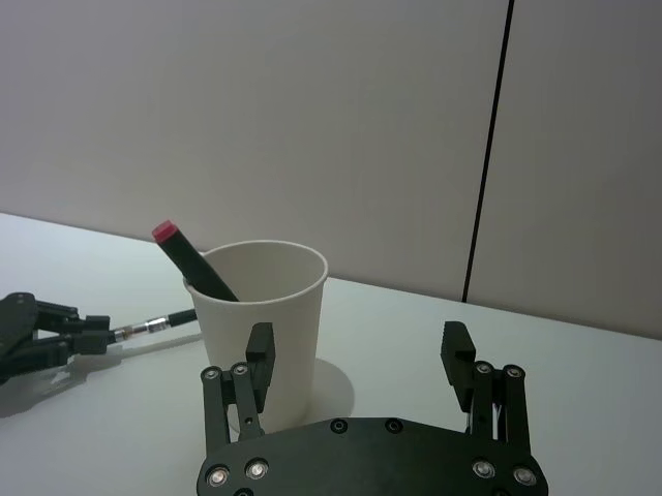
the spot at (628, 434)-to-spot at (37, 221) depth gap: 355 millimeters
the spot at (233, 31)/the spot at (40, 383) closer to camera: the spot at (40, 383)
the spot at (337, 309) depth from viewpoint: 422 millimeters
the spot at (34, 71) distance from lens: 529 millimeters
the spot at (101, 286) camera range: 454 millimeters
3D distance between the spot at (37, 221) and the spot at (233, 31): 461 millimeters
